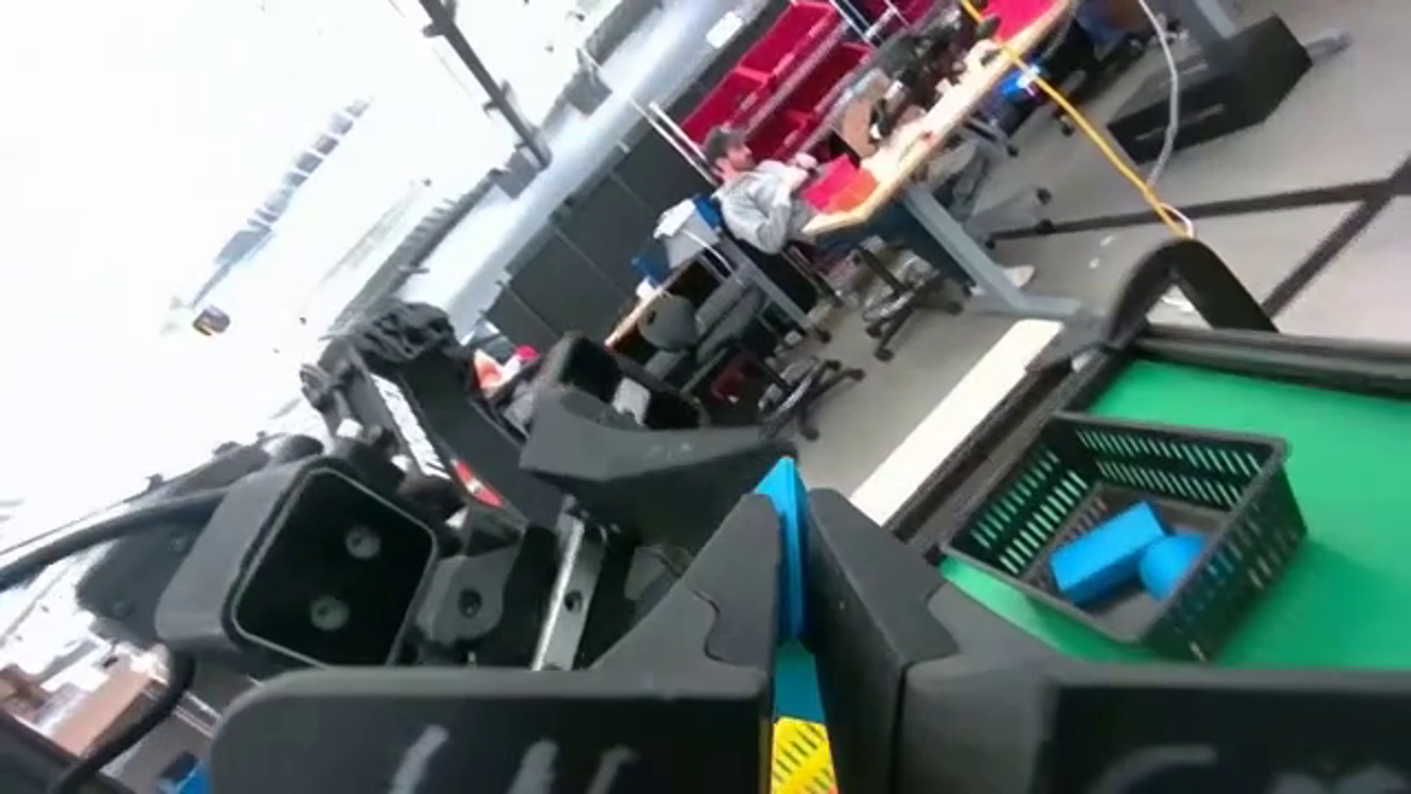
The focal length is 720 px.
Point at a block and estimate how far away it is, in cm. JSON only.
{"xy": [1094, 563], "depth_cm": 37.9}
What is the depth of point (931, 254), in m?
2.712
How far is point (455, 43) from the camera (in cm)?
298.2
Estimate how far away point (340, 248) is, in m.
4.354
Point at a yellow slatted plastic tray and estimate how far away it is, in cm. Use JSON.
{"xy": [805, 739], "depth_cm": 42.9}
